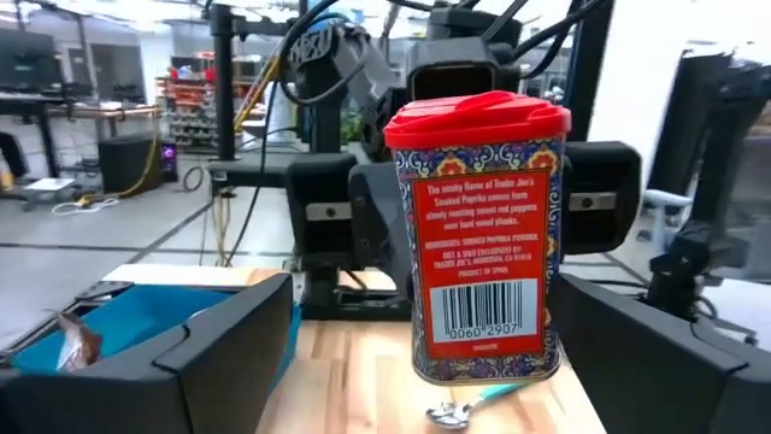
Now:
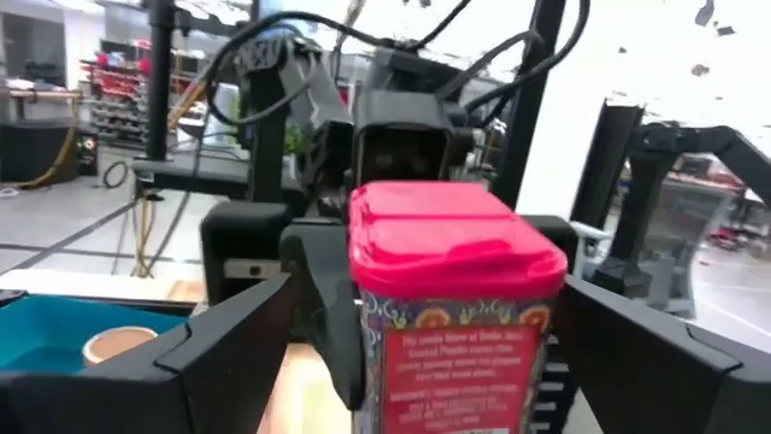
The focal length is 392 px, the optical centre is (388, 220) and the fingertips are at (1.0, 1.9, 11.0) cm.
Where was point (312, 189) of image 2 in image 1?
[377, 157]
